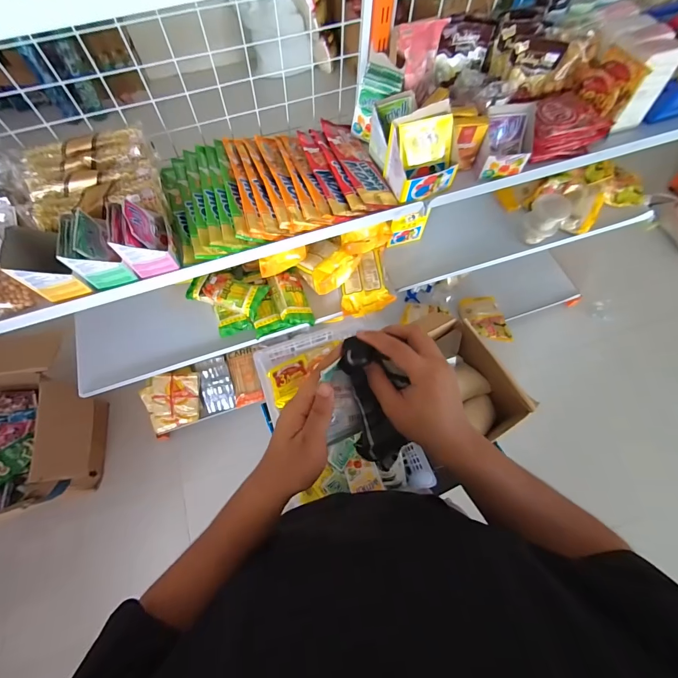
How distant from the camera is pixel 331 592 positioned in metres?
0.38

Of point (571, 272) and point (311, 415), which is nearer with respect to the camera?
point (311, 415)

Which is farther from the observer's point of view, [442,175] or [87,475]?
[87,475]

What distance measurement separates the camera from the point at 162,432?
1.25m

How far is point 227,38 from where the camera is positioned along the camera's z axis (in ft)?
1.89

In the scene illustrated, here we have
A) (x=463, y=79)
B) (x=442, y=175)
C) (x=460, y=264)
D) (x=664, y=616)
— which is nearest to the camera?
(x=664, y=616)

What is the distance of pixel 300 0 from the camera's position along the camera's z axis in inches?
22.41

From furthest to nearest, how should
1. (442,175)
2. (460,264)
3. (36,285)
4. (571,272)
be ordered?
(571,272) > (460,264) > (442,175) > (36,285)

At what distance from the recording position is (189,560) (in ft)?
1.13

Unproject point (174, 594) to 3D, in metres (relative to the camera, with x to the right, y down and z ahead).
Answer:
(-0.146, 0.223, 0.326)

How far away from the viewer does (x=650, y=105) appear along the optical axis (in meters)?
0.73

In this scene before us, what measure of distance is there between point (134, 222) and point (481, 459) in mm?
587

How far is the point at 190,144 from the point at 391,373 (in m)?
0.67

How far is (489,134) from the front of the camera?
2.194ft

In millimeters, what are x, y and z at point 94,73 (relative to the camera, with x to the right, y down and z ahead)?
(-403, -439, 550)

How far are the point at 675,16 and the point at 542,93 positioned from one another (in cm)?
35.4

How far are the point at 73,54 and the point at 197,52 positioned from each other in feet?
0.62

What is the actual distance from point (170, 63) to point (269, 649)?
0.82 meters

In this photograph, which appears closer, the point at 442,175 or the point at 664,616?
the point at 664,616

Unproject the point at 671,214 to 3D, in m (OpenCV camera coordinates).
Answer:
(1.553, -0.590, 1.702)

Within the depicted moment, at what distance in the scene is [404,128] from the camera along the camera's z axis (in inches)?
24.13

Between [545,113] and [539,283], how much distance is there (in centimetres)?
103.4

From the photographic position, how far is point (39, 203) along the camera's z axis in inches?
22.39
